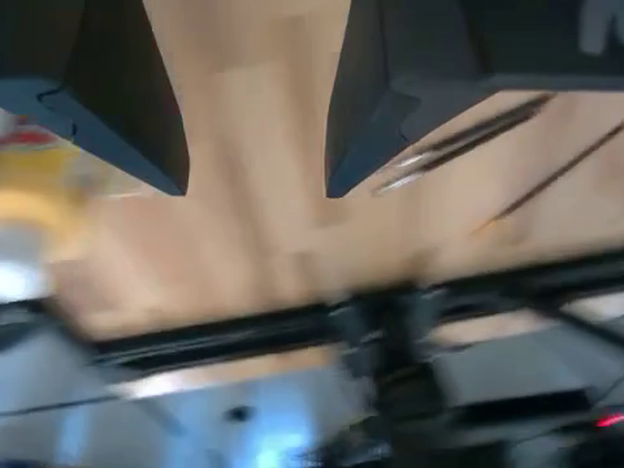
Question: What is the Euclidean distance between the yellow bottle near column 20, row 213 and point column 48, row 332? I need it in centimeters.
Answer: The estimated distance from point column 48, row 332 to the yellow bottle near column 20, row 213 is 34.8 cm.

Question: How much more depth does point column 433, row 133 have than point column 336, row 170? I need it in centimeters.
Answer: Point column 433, row 133 is farther from the camera than point column 336, row 170 by 25.7 cm.

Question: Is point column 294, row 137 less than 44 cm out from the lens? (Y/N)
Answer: Y

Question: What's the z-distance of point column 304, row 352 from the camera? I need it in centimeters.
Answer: The distance from the camera to point column 304, row 352 is 58.5 cm.

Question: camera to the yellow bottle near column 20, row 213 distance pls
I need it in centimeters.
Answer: The yellow bottle near column 20, row 213 lies at roughly 17.1 cm from the camera.

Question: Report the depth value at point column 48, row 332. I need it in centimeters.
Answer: Point column 48, row 332 has a depth from the camera of 45.2 cm.

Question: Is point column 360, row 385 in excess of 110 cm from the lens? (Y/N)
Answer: N

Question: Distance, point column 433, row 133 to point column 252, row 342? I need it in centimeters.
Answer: The estimated distance from point column 252, row 342 to point column 433, row 133 is 33.9 cm.

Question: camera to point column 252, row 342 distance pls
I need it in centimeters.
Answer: Relative to the camera, point column 252, row 342 sits at a depth of 53.5 cm.

